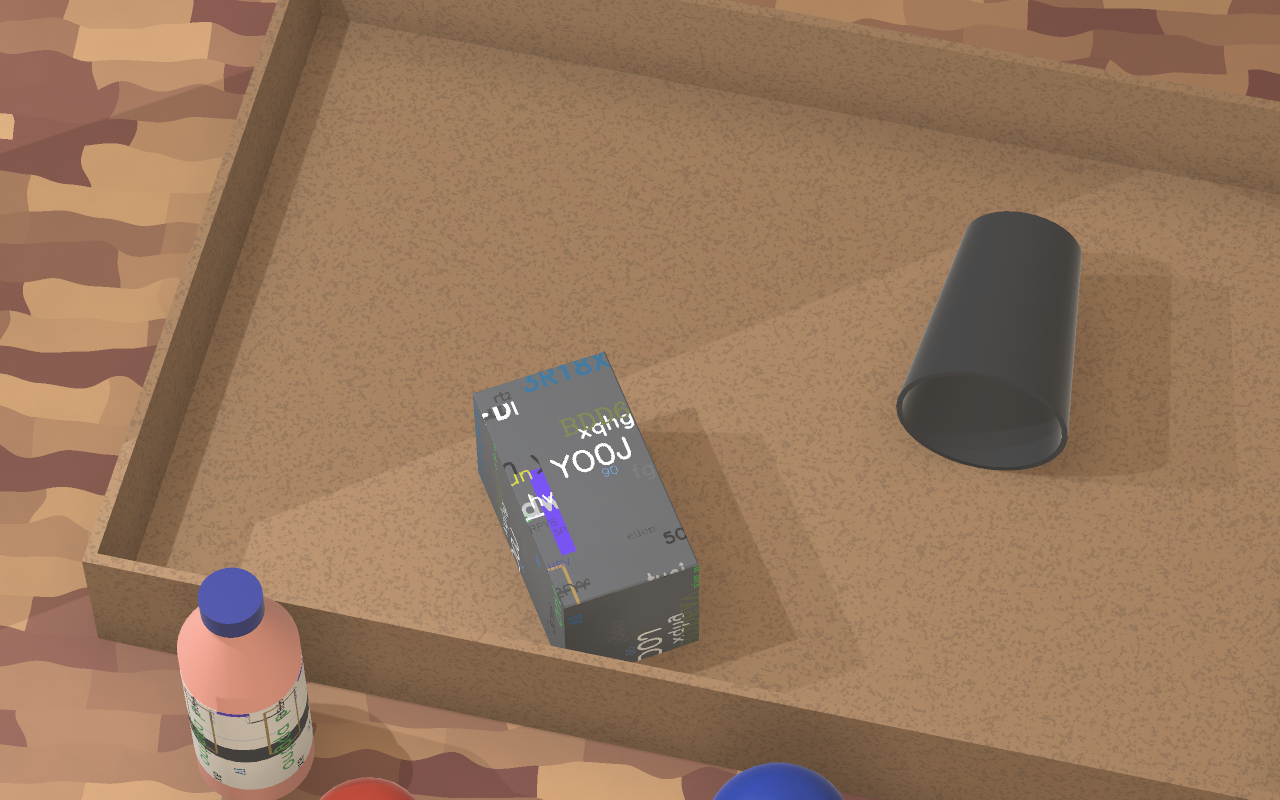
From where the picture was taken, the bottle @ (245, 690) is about 219 cm away.
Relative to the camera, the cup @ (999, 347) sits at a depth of 231 cm.
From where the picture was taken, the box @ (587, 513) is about 227 cm away.
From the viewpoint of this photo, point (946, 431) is 238 cm away.
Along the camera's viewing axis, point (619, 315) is 243 cm out.
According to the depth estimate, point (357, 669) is 229 cm from the camera.
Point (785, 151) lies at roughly 248 cm from the camera.
